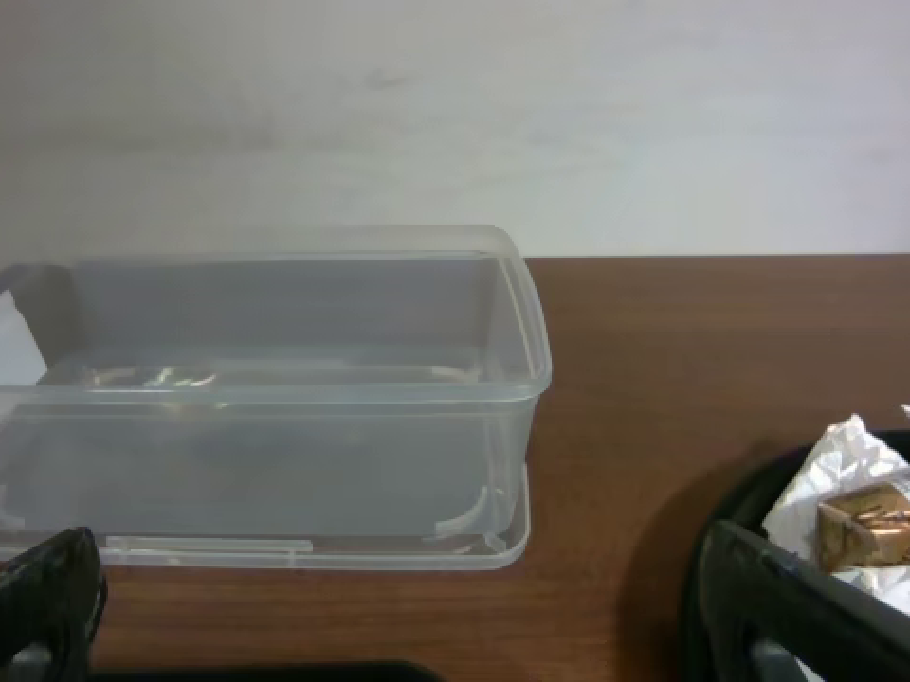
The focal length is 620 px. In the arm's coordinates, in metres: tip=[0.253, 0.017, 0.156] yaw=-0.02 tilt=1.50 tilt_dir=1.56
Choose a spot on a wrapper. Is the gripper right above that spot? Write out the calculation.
Wrapper: pixel (907, 502)
Where the gripper would land: below the image
Gap right in the image ~ 0.222 m
Gap up in the image ~ 0.137 m
Image right, in the arm's axes = (cos(yaw), sin(yaw)) = (cos(-0.02), sin(-0.02)) = (1.000, -0.020)
Image up, in the arm's axes = (-sin(yaw), cos(yaw)) = (0.020, 1.000)
Move = gap right * image right + gap up * image up = 0.222 * (1.000, -0.020) + 0.137 * (0.020, 1.000) = (0.225, 0.133) m
New position = tip + move = (0.253, 0.017) + (0.225, 0.133) = (0.478, 0.150) m
Length of the move = sqrt(0.225**2 + 0.133**2) = 0.261 m
Lined up (within 0.02 m)? 0.261 >= 0.02, so no
